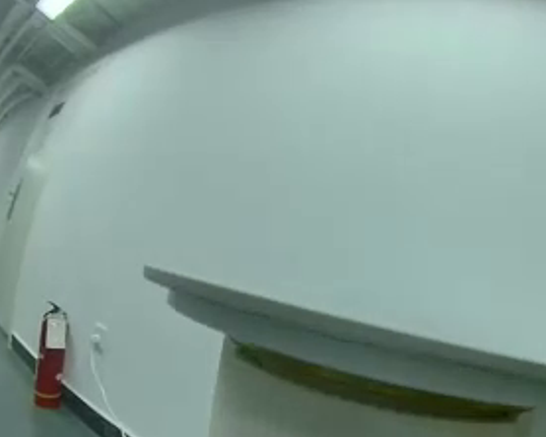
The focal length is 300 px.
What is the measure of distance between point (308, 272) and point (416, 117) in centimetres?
59.4

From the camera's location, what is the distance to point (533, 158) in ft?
2.118

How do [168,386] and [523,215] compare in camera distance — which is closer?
[523,215]

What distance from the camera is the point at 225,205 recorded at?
113.5 centimetres

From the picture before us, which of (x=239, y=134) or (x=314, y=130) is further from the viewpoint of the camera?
(x=239, y=134)

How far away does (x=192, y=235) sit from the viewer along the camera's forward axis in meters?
1.177

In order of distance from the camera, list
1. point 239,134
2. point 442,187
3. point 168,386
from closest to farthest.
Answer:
point 442,187 < point 168,386 < point 239,134

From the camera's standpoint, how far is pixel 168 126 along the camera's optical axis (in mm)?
1547

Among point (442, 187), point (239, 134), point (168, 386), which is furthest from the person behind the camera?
point (239, 134)

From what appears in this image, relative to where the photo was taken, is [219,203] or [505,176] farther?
[219,203]

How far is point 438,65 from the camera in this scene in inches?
36.48

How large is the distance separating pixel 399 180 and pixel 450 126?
241mm

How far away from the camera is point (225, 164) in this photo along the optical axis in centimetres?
121.8

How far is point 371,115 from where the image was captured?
96.7cm

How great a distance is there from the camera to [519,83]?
756 millimetres

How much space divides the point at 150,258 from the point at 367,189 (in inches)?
35.28

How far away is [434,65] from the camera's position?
0.934 metres

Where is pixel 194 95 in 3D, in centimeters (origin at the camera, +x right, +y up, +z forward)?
(-39.5, 59.2, 154.3)

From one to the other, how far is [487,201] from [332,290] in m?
0.501

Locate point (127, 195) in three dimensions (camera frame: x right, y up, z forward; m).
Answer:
(-0.698, 0.127, 1.525)

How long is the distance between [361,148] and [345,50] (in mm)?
508

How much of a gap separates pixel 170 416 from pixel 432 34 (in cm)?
170.4

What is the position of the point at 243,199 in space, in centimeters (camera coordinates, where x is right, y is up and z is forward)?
(-10.1, 6.4, 110.0)
